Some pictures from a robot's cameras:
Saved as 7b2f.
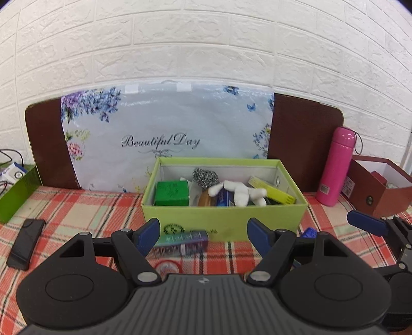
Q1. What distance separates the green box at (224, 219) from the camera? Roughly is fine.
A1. 30 cm

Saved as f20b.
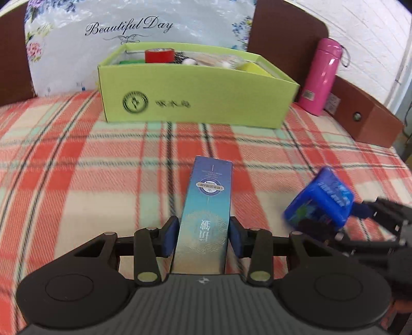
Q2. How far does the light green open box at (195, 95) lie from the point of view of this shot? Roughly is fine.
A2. 24 cm

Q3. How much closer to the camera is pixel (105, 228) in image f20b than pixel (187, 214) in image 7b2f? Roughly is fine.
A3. 14 cm

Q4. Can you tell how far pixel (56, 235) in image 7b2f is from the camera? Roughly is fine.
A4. 30 cm

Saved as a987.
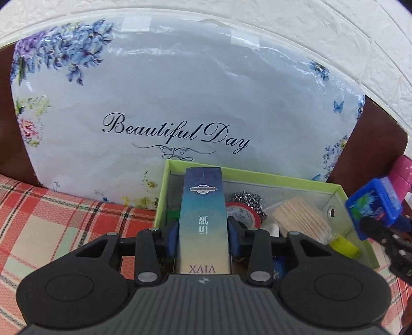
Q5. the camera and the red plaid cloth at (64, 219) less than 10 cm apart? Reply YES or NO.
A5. NO

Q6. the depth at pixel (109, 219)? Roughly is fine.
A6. 25 cm

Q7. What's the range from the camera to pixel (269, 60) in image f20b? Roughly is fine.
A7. 35 cm

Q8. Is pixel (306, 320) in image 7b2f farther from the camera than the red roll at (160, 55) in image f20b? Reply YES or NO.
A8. NO

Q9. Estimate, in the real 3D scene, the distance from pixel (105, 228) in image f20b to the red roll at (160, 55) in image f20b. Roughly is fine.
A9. 24 cm

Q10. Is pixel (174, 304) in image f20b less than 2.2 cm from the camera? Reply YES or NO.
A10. NO

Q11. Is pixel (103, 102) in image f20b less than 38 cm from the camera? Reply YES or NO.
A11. YES

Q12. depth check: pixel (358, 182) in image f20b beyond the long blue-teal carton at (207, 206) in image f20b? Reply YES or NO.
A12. YES

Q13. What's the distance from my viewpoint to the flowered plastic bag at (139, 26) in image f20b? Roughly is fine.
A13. 26 cm

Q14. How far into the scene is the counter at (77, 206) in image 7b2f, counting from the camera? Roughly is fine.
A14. 39 cm

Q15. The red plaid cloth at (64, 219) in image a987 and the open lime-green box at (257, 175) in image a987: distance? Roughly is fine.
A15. 28 cm

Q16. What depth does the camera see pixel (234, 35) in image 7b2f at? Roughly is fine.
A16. 31 cm

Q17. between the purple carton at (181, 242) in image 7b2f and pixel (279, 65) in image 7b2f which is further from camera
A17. Pixel (279, 65) in image 7b2f

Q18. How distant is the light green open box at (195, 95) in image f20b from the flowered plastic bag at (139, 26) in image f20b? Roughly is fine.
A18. 21 cm

